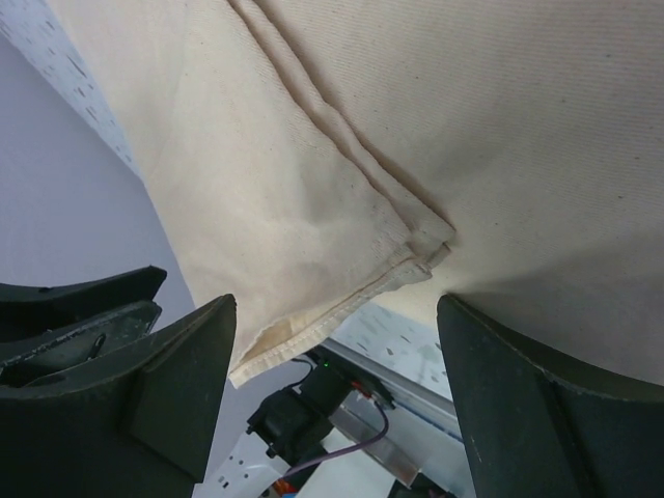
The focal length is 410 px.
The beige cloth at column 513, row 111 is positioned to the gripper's right.
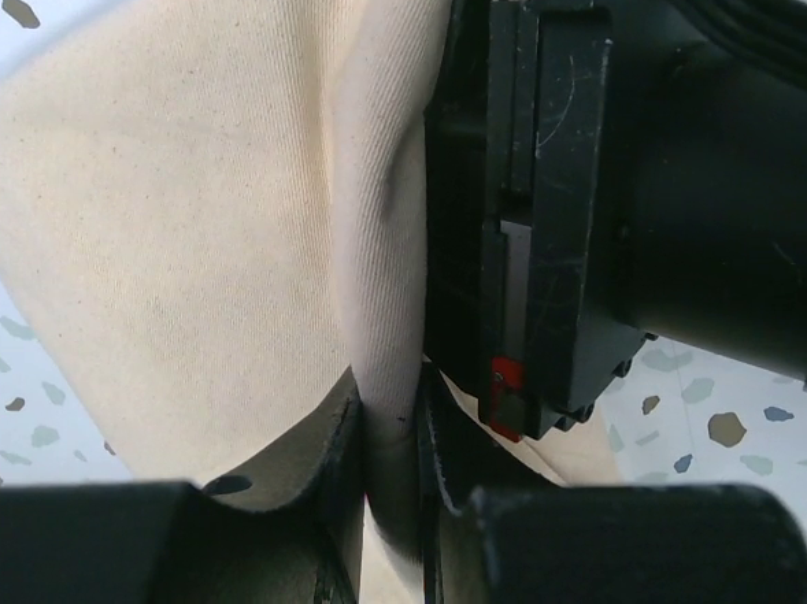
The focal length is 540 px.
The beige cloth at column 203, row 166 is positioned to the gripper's left.
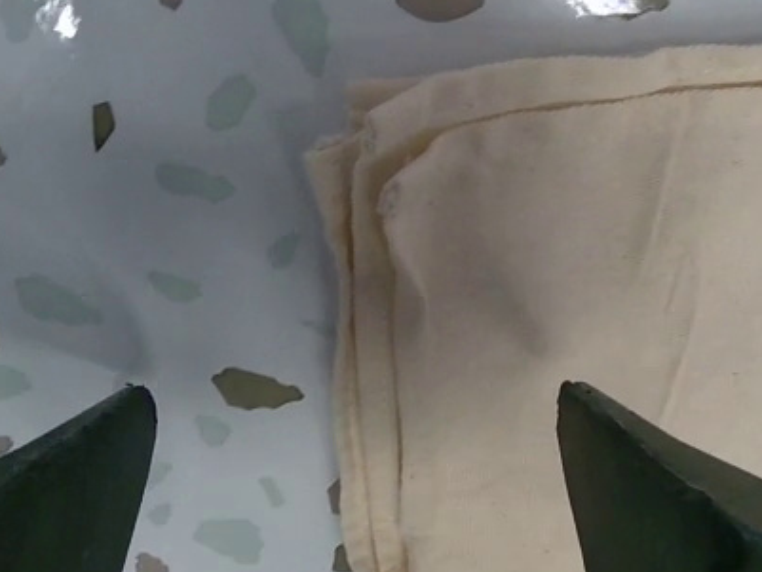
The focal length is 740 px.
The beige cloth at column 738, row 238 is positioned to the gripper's right.
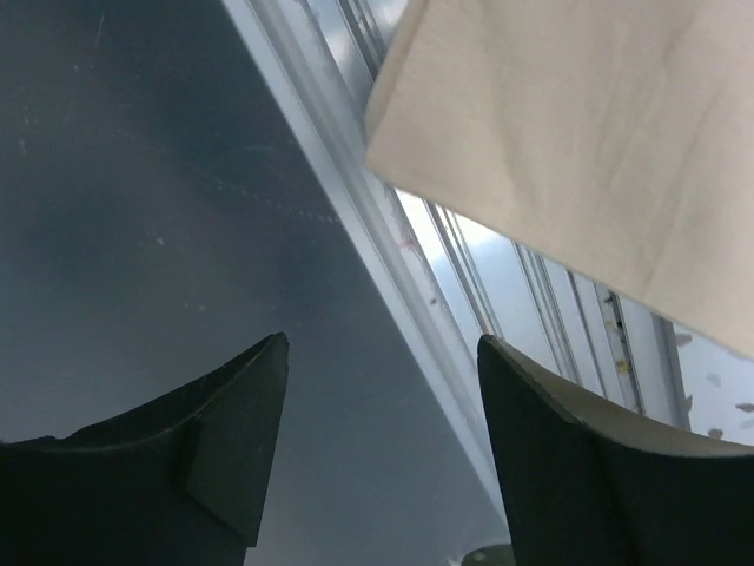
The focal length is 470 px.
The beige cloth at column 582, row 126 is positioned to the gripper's right.
